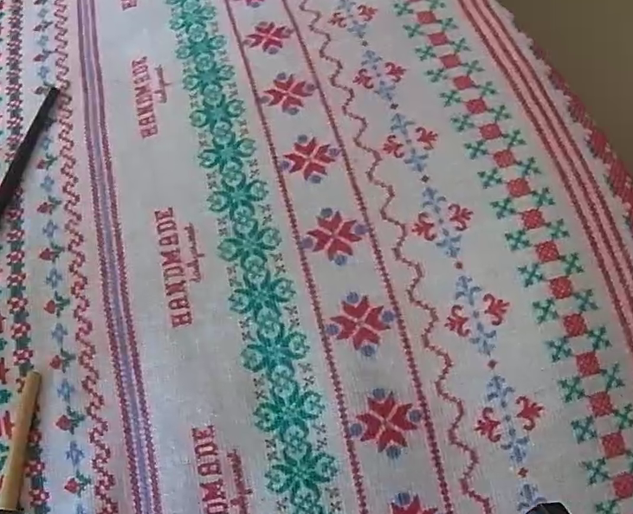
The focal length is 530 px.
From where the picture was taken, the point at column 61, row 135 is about 22.1cm away.
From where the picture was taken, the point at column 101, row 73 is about 23.2cm away.
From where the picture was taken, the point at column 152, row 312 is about 18.7cm away.
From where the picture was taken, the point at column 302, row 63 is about 22.1cm away.
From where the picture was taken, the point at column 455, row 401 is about 16.5cm away.
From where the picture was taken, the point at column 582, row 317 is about 16.8cm away.
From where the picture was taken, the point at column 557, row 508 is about 10.3cm away.
